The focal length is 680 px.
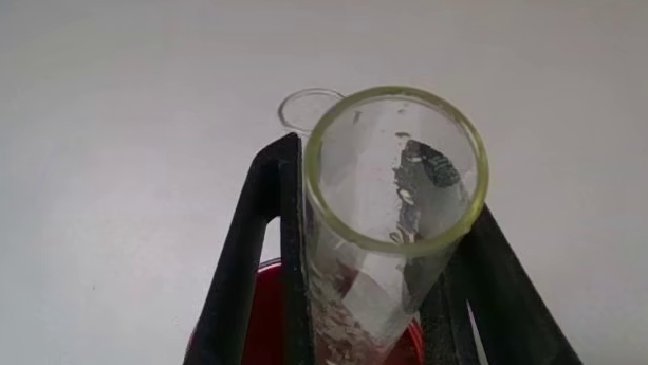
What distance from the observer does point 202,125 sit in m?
0.353

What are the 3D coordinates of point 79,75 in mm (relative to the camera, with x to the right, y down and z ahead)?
(-138, -60, 378)

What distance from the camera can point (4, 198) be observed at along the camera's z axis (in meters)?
0.368

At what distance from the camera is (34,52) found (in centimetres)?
38.9

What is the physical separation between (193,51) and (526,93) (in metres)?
0.173

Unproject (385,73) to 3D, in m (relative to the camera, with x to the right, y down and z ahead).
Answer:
(0.030, -0.053, 0.337)

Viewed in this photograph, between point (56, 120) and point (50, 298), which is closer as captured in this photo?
point (50, 298)

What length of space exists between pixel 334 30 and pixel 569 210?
14.4 centimetres

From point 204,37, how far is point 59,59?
0.292 ft

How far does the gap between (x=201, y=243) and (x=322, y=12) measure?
13.4 cm

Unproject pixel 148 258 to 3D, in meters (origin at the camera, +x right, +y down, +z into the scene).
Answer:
(-0.089, 0.038, 0.340)

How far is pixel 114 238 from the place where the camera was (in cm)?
34.7

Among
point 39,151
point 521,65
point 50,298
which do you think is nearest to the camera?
point 521,65

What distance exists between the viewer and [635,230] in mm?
294

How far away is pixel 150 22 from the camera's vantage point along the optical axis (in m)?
0.377

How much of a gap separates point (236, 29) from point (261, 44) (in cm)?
1.8

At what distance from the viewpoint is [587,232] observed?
298mm

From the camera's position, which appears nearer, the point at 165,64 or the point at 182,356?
the point at 182,356

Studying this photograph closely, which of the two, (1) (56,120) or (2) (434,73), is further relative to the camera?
(1) (56,120)

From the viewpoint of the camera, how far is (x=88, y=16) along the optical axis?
388mm

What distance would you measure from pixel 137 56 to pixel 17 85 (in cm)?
7.7

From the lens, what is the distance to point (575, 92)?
1.030ft

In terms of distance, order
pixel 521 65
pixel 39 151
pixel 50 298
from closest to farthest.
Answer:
pixel 521 65 → pixel 50 298 → pixel 39 151
